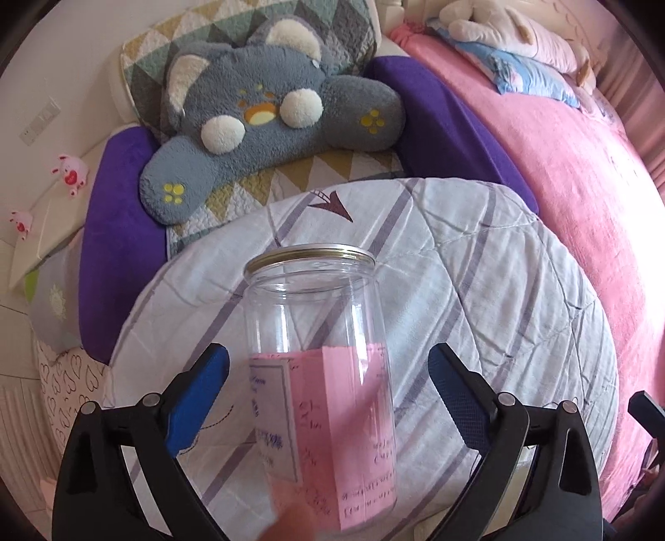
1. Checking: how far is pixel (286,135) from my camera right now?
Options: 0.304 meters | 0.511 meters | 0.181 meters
0.511 meters
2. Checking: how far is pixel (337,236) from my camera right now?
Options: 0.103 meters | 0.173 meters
0.173 meters
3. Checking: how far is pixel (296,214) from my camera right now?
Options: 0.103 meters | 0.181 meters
0.181 meters
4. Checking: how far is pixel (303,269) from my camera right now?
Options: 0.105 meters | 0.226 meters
0.105 meters
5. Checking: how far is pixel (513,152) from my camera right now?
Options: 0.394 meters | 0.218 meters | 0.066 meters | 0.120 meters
0.394 meters
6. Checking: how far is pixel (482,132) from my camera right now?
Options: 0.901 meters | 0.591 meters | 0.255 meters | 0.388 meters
0.388 meters
